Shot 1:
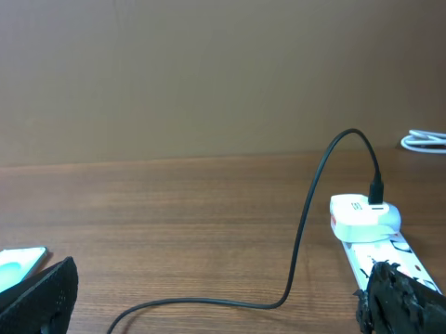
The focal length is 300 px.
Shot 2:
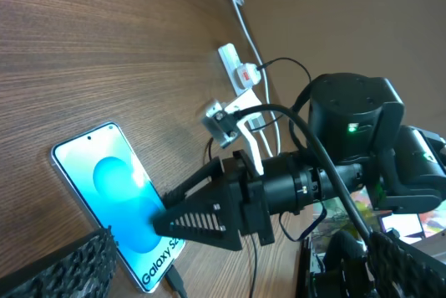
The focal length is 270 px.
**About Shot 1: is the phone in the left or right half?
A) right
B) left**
B) left

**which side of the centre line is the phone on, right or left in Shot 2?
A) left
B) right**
A) left

